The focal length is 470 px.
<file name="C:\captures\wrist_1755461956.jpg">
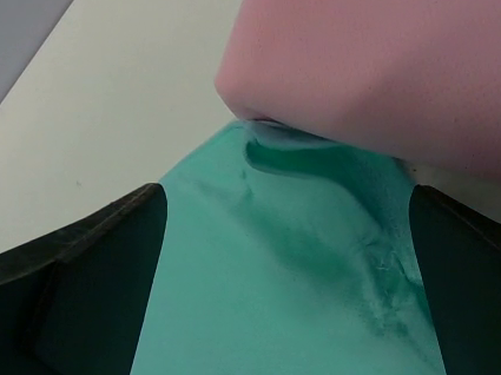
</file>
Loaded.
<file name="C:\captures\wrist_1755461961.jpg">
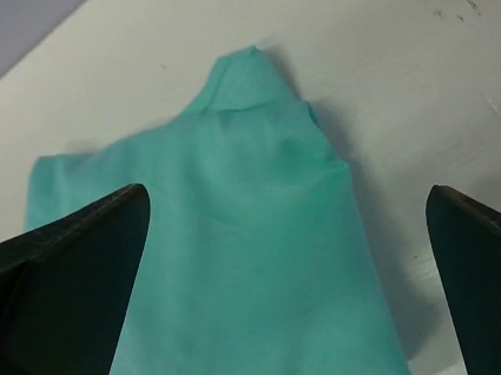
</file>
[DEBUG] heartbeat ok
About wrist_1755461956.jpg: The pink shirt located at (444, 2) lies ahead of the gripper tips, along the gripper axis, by 0.9 cm.
